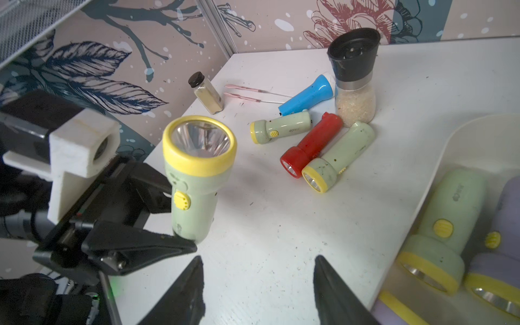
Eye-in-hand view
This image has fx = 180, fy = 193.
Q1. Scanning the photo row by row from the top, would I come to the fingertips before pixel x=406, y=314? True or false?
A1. True.

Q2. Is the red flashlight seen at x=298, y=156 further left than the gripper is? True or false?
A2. False.

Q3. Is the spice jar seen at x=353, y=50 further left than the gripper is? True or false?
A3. False.

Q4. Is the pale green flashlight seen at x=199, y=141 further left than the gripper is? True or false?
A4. True.

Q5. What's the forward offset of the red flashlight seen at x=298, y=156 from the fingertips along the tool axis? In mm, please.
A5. 207

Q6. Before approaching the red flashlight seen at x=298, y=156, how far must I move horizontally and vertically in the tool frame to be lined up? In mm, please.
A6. 64 right and 39 down

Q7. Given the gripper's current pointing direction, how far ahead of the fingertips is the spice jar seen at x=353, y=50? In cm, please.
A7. 22.3

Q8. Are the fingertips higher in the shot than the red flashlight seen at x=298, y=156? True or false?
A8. False.

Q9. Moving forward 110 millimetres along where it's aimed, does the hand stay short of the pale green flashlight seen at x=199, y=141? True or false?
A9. False.

